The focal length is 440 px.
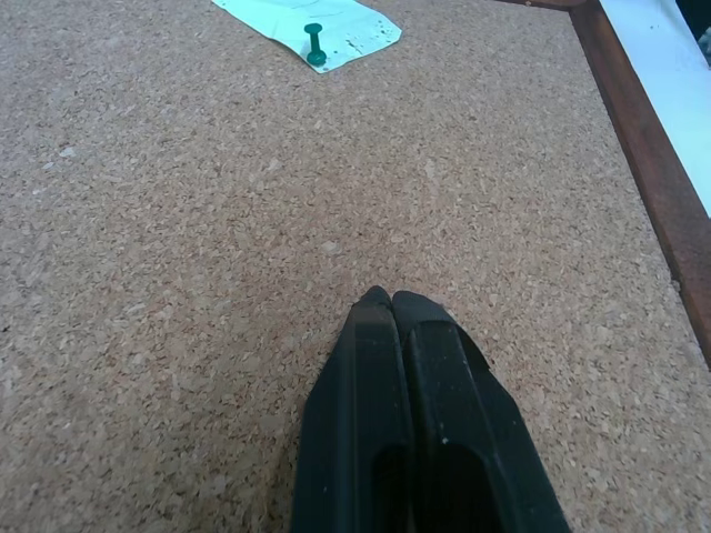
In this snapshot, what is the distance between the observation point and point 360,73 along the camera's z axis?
0.170 meters

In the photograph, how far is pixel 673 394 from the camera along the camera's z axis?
0.335 feet

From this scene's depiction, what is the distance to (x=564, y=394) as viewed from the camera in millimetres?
100

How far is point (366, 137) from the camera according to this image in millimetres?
147

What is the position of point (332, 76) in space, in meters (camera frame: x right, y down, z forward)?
(-0.010, -0.074, 0.167)

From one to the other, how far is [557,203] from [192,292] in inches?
4.35

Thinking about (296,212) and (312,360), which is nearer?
(312,360)

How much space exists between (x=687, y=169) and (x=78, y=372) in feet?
0.638

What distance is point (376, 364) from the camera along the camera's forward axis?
6.8cm

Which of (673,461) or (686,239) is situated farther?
(686,239)

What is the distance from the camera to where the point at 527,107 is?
168mm

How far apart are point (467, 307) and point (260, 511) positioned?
0.065m

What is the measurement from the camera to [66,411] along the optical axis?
3.44 inches

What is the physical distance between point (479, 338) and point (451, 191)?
0.165 feet

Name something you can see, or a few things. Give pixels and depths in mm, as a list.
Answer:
- green pushpin [314,41]: 168 mm

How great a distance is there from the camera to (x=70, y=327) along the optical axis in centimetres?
9.8

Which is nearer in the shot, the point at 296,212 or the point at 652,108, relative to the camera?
the point at 296,212

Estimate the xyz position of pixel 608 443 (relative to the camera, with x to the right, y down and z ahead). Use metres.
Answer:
(0.054, 0.038, 0.094)
